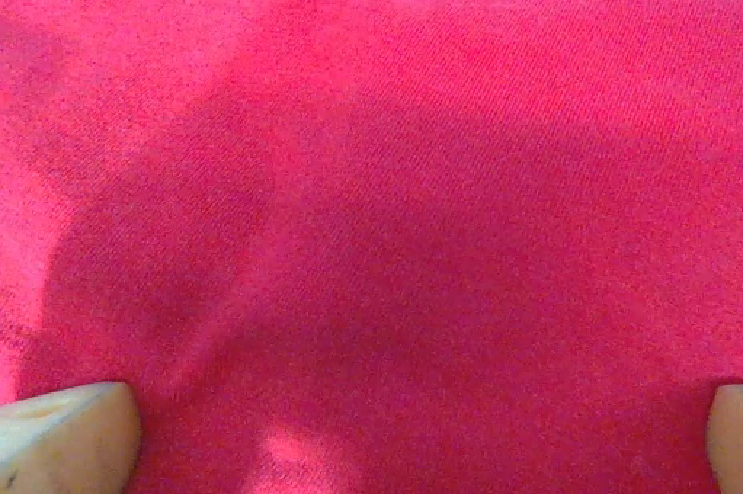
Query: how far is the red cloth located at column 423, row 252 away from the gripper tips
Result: Around 21 mm to the red cloth.
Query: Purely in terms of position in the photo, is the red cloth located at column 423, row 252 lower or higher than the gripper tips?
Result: The red cloth located at column 423, row 252 is higher in the photo.
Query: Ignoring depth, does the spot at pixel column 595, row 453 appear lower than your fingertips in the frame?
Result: Yes.
